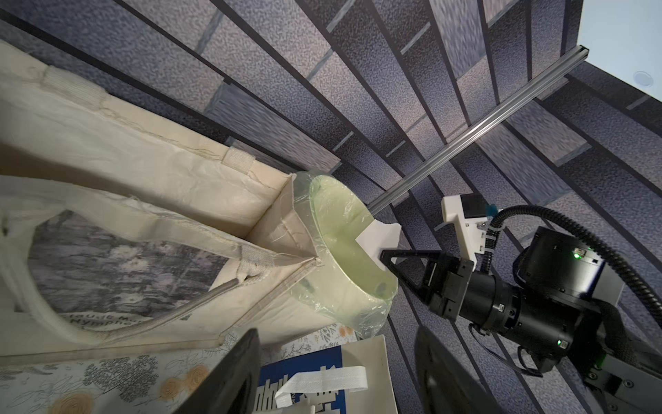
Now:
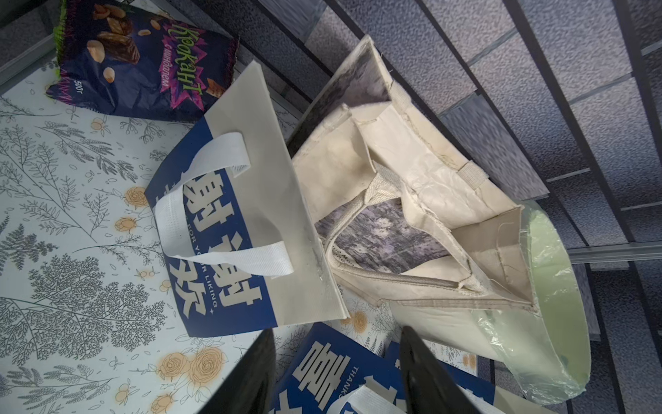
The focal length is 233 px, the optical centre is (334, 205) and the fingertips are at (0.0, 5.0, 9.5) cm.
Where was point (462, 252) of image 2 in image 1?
[234, 241]
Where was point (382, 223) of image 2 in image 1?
[122, 253]
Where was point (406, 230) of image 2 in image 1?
[166, 247]
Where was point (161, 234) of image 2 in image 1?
out of view
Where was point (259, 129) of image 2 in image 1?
out of view
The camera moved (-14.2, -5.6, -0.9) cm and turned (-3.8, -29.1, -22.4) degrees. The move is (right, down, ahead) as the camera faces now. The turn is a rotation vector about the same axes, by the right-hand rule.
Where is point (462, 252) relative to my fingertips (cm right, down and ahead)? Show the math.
Same point in image 1: (234, 241)
Lens distortion: small
Corrected for the turn = (234, 241) rotated by (3.8, 29.1, 22.4) degrees = (353, 208)
Shift in x = 353 − 462 = -109 px
Pixels from centre = 353 − 334 = 19 px
Depth = (focal length × move right − pixels from centre × move ahead) / shift = (233 × (-14.2) − 19 × (-0.9)) / (-109) = (-3308.6 − (-17.1)) / (-109) = -3291.5 / (-109) = 30.2 cm
Right of the camera ≈ 16.6 cm
Down from the camera ≈ 5.6 cm
From the fingertips = (right, down, depth) − fingertips = (16.6, 5.6, 30.2) − (0.0, 5.0, 9.5) = (16.6, 0.6, 20.7) cm
Between the fingers? no
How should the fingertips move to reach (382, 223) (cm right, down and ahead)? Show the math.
Same point in image 1: (122, 253)
Lens distortion: small
Corrected for the turn = (122, 253) rotated by (3.8, 29.1, 22.4) degrees = (279, 184)
Shift in x = 279 − 382 = -103 px
Pixels from centre = 279 − 334 = -55 px
Depth = (focal length × move right − pixels from centre × move ahead) / shift = (233 × (-14.2) − (-55) × (-0.9)) / (-103) = (-3308.6 − 49.5) / (-103) = -3358.1 / (-103) = 32.6 cm
Right of the camera ≈ 6.7 cm
Down from the camera ≈ 2.3 cm
From the fingertips = (right, down, depth) − fingertips = (6.7, 2.3, 32.6) − (0.0, 5.0, 9.5) = (6.7, -2.7, 23.1) cm
Between the fingers? no
